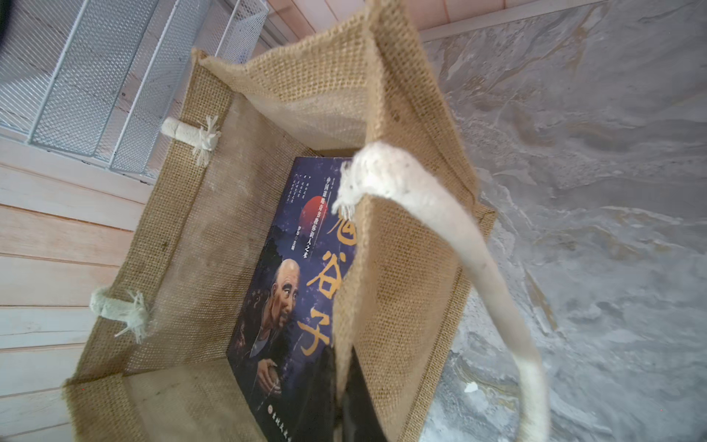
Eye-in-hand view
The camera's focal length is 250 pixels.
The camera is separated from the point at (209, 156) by 19.0 centimetres.
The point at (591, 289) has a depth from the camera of 20.0 centimetres.
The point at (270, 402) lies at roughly 17.1 centimetres from the camera.
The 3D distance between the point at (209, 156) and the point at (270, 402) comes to 17.2 centimetres.
